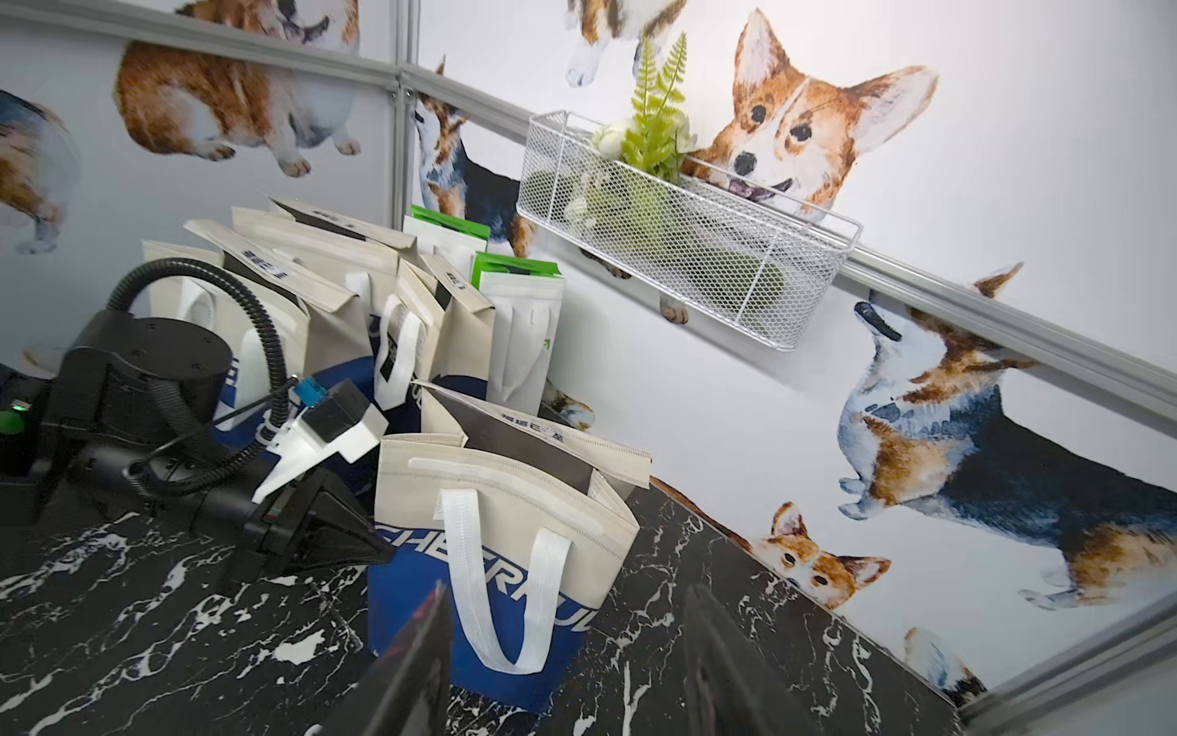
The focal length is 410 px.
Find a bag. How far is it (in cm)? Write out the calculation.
Location: (504, 519)
Opposite edges: (376, 501), (598, 607)
Apparent size = √((598 − 376)² + (607 − 501)²) = 246 px
Physical size ≈ 18.0 cm
Distance from the camera = focal length × physical size / apparent size = 410 × 18.0 / 246 = 30.0 cm
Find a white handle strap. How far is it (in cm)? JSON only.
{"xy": [390, 387], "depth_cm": 45.3}
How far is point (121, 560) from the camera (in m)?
0.42
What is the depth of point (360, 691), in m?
0.06
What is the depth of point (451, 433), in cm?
29.8
